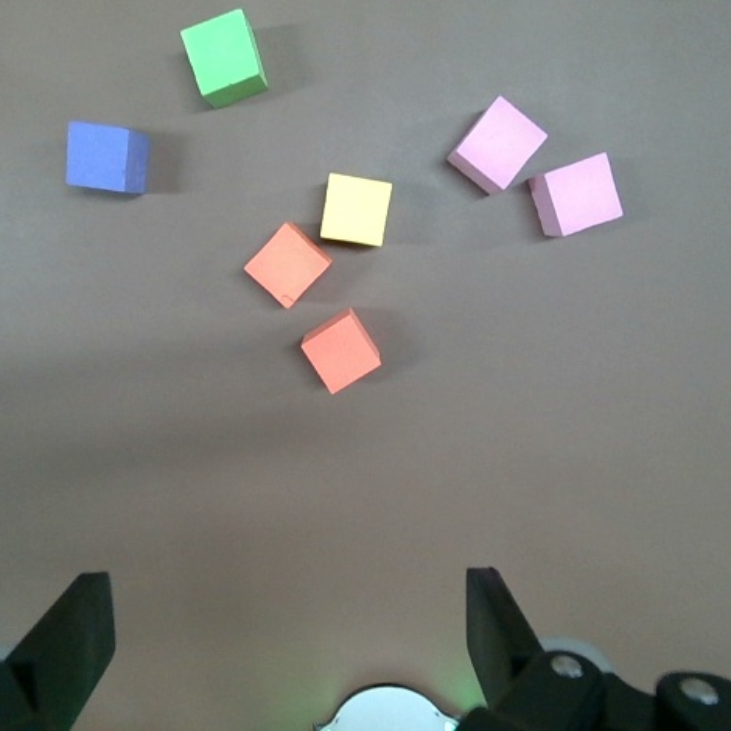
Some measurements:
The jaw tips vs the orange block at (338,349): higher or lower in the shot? Lower.
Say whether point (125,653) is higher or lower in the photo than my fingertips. Lower.
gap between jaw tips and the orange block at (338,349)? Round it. Approximately 44cm.
